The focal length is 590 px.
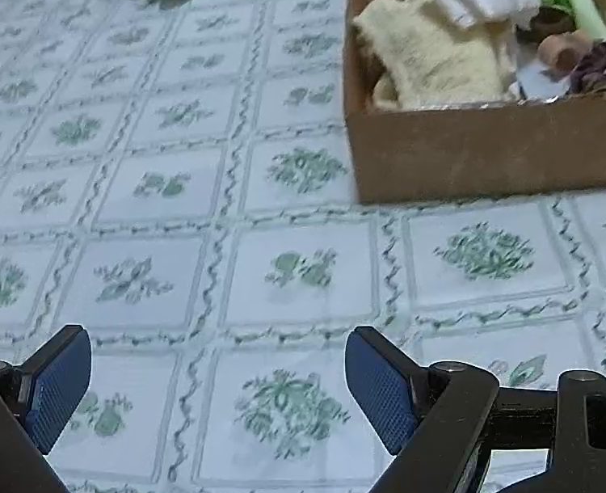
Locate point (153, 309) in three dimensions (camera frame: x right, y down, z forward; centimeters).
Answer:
(-8.2, 3.6, 33.0)

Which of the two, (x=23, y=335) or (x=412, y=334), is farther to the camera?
(x=23, y=335)

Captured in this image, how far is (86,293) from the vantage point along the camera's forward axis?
1.129 feet

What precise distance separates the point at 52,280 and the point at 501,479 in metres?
0.282

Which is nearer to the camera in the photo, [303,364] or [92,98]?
[303,364]

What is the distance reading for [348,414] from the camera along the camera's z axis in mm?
266

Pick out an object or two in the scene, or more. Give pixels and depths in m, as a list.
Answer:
- brown cardboard box [519,144]: 0.319 m
- nubby yellow towel [431,59]: 0.361 m

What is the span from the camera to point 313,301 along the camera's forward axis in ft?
1.039

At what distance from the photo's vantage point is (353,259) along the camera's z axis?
33.1 cm

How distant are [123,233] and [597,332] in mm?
285

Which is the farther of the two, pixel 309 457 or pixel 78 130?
pixel 78 130

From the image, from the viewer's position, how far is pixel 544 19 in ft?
1.498

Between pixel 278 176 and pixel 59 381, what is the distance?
0.962 feet

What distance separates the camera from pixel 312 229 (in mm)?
353

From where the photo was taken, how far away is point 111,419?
28.3cm

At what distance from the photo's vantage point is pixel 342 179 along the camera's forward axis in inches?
14.99

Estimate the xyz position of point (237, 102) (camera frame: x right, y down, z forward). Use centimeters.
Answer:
(-5.0, -11.3, 46.5)

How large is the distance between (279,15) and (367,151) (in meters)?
0.300
